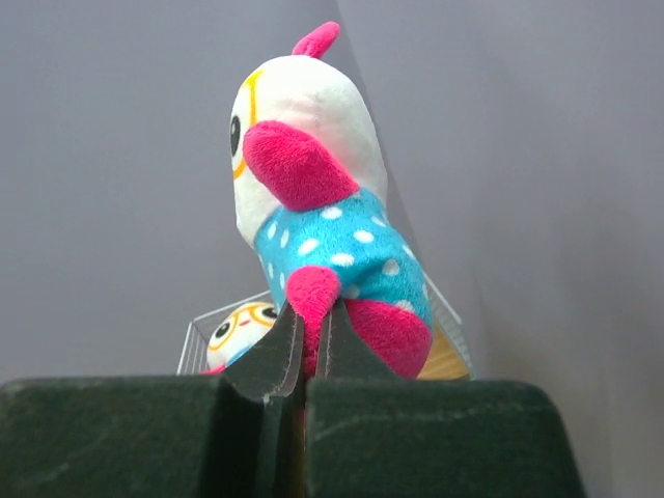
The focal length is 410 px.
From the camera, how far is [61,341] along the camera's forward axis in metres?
0.635

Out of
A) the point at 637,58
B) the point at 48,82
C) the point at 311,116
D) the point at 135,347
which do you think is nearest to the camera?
the point at 311,116

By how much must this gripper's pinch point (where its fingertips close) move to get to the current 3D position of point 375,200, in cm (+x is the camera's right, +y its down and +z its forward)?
(2.3, -4.1, 2.1)

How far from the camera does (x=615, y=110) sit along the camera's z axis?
30.6 centimetres

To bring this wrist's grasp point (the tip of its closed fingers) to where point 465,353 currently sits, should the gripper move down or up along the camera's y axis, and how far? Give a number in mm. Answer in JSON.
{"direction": "down", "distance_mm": 84}

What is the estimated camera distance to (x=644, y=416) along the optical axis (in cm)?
43.2

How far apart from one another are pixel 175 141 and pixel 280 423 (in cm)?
62.6

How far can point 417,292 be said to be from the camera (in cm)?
14.6

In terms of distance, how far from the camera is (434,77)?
1.636 feet

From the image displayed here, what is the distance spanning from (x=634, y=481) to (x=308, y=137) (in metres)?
0.624

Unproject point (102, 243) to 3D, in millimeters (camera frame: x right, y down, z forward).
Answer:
(-355, -12, 617)

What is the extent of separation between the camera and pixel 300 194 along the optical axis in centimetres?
15.6

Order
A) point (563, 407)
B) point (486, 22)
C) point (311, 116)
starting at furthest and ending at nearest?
point (563, 407) → point (486, 22) → point (311, 116)

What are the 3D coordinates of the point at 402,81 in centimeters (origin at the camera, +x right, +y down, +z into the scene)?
(9.4, -23.7, 56.6)

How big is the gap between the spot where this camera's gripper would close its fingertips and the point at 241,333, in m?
0.338

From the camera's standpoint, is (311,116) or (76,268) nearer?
(311,116)

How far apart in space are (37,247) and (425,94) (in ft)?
1.944

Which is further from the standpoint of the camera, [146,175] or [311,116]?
[146,175]

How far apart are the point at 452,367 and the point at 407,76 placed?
38.1 centimetres

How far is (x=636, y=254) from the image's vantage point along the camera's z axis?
34.9 centimetres

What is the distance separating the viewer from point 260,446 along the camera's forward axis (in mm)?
54

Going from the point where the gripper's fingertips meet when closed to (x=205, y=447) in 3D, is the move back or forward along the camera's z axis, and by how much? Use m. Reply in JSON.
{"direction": "back", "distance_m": 0.114}

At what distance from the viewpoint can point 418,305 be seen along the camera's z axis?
144 millimetres

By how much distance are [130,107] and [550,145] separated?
0.542 meters

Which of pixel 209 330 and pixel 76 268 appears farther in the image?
pixel 76 268

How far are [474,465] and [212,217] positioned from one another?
2.173 feet

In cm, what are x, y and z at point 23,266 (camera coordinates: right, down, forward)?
(-45.9, 2.2, 59.2)
